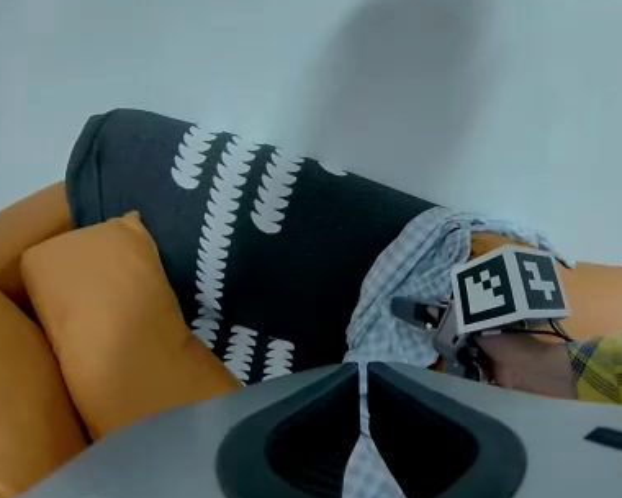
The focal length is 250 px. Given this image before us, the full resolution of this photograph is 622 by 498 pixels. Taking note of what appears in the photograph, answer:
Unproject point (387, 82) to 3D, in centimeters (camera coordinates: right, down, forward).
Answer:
(9.7, -23.1, 29.0)

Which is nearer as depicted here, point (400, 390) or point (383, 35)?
point (400, 390)

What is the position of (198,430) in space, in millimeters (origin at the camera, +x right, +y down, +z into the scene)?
(-33, 50, 60)

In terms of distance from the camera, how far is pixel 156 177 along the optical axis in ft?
1.076

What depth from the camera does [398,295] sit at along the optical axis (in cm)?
30.6

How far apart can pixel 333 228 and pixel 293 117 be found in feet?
0.558

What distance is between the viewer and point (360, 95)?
30.5 cm

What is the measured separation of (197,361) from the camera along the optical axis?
263mm

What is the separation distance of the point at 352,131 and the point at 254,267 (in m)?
0.241

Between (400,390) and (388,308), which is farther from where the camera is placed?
(388,308)

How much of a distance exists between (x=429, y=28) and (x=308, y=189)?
284 millimetres

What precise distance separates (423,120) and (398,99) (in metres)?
0.048

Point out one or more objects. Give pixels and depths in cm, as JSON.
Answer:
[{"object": "garment", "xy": [400, 274], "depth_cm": 31.0}]

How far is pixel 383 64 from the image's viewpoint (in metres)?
0.279

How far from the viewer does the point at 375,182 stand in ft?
1.143

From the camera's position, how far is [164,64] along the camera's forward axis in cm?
31.0

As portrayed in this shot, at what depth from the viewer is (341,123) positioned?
328mm
